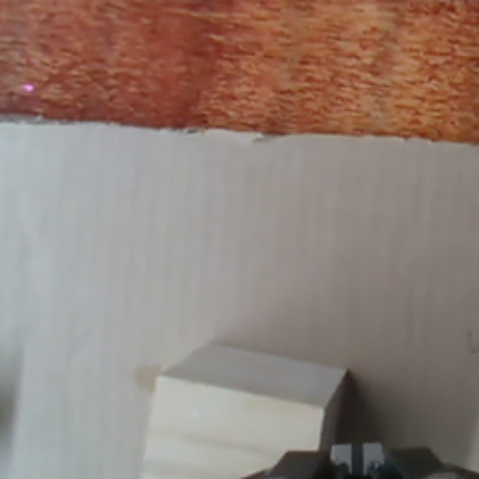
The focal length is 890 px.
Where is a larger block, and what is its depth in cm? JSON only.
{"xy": [245, 404], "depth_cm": 30.6}
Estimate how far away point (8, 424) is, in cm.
37.7
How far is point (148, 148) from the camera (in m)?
0.369
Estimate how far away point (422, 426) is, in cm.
35.9
